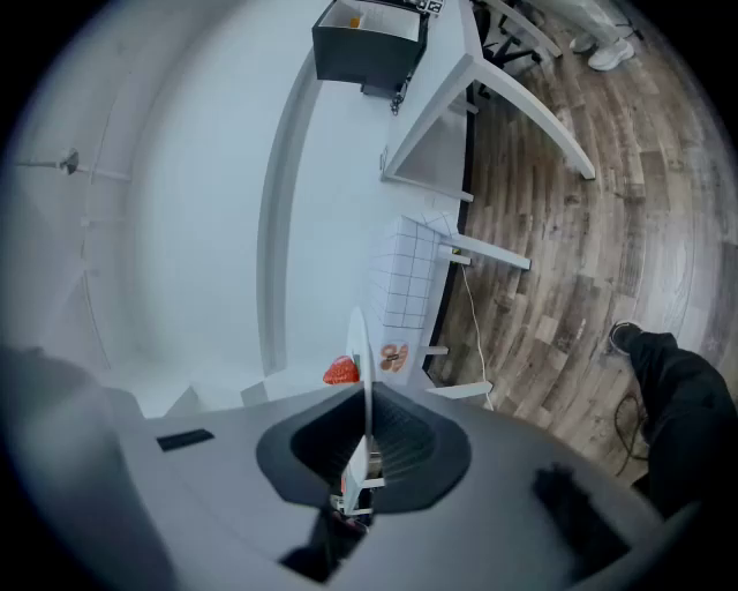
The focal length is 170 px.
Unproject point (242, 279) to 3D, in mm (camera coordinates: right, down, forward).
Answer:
(-793, -84, 954)

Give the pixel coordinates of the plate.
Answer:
(360,348)

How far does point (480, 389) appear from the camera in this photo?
0.785 metres

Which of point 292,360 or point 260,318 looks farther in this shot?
point 292,360

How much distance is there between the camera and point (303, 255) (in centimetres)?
110.0

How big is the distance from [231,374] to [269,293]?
27.95 inches

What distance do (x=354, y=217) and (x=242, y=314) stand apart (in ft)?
3.224

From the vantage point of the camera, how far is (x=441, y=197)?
1.142 m

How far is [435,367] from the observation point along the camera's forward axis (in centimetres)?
139.9

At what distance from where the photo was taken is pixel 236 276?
3.096ft

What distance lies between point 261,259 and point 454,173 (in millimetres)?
1513

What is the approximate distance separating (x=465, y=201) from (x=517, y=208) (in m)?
0.492

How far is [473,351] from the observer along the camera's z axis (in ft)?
3.335

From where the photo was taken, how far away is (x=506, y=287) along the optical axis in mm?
826

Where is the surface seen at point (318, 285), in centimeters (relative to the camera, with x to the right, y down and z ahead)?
(-34.2, -5.2, 116.1)

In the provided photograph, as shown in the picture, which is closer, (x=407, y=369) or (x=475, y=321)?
(x=407, y=369)

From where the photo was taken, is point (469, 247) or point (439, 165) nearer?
point (469, 247)

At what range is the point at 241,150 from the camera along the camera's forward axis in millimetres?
756
